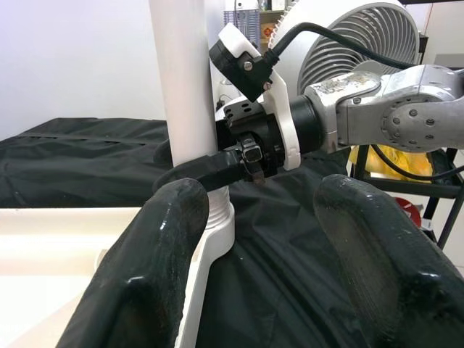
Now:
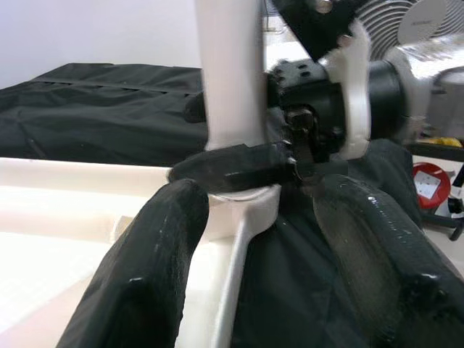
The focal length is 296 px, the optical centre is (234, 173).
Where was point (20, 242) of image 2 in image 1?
[2, 289]
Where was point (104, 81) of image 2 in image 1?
[87, 135]
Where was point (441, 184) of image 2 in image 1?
[412, 217]
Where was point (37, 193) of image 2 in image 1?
[21, 242]
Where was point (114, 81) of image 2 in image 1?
[97, 134]
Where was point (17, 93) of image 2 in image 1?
[5, 148]
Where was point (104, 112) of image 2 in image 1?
[86, 165]
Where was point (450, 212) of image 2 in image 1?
hidden
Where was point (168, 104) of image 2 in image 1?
[145, 156]
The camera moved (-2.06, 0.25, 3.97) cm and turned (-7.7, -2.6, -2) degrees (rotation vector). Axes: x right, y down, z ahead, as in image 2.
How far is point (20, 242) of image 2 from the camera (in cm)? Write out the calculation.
Match in image 1: (2, 289)
Lens distortion: small
With the camera's turn undone = (2, 289) rotated by (7.7, 2.6, 2) degrees = (28, 235)
Parallax in x = 28 - 20 = 8 px, too small to triangulate
Depth by eye: about 23.3 cm
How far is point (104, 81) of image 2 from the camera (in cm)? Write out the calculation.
Match in image 1: (87, 135)
Lens distortion: small
With the camera's turn undone = (87, 135) rotated by (7.7, 2.6, 2) degrees = (102, 90)
Parallax in y = 90 - 81 = 9 px, too small to triangulate
Depth by eye: about 47.4 cm
